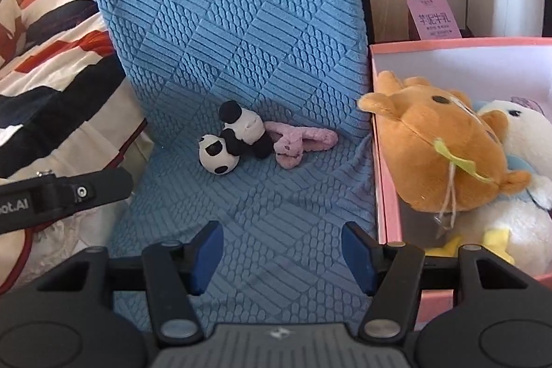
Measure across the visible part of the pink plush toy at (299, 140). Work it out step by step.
Real span: about 4.8 cm
Edges: (296, 165), (301, 126)
Span in pixels = sqrt((301 - 296)^2 + (165 - 126)^2) = 39 px
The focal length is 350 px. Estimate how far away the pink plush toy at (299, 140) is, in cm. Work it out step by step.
Distance from the camera = focal length * real span / span in pixels = 350 * 4.8 / 39 = 43.1 cm
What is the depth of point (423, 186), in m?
0.214
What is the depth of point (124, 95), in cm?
48.9
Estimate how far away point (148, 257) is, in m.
0.087
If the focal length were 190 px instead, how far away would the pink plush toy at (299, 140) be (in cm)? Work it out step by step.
Distance from the camera = focal length * real span / span in pixels = 190 * 4.8 / 39 = 23.4 cm
